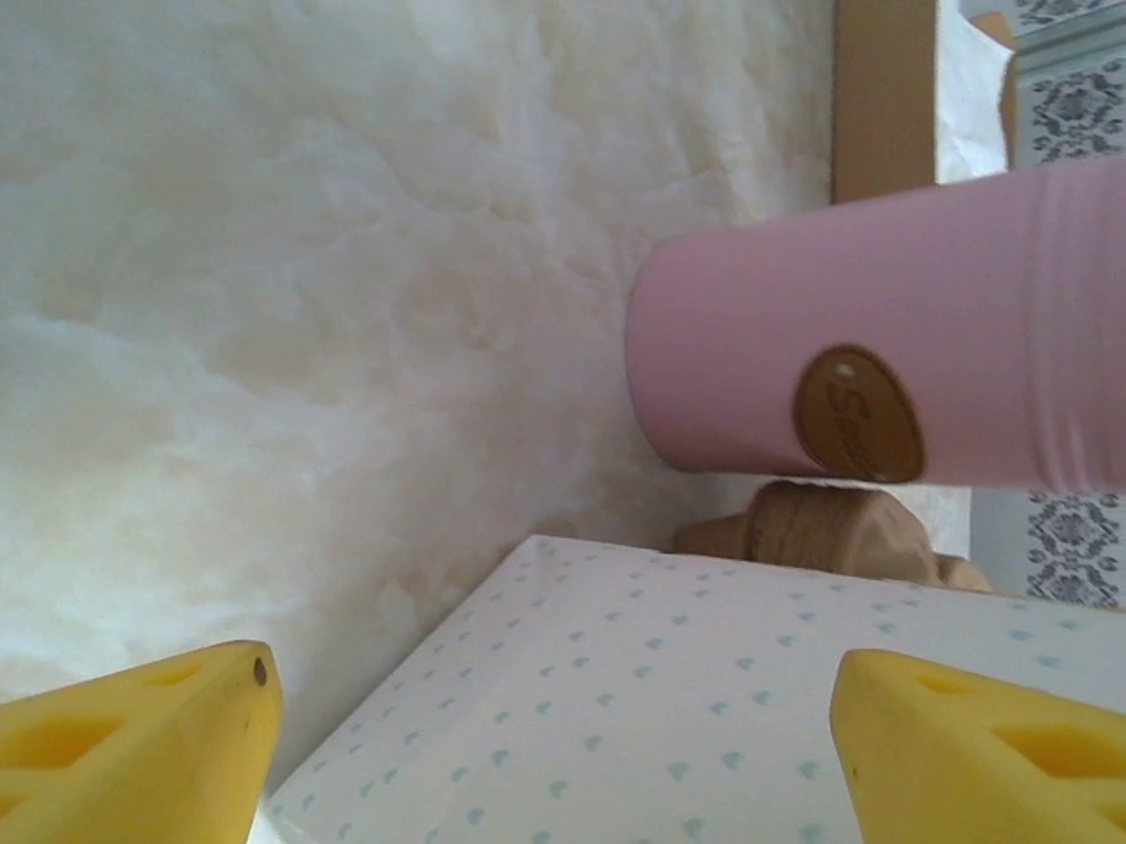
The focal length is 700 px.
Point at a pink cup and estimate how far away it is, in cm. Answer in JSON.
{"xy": [959, 306], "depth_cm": 19.1}
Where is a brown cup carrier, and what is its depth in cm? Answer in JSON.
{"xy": [799, 526], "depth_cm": 24.2}
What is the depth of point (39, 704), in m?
0.072
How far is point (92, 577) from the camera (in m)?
0.143
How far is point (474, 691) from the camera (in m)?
0.164
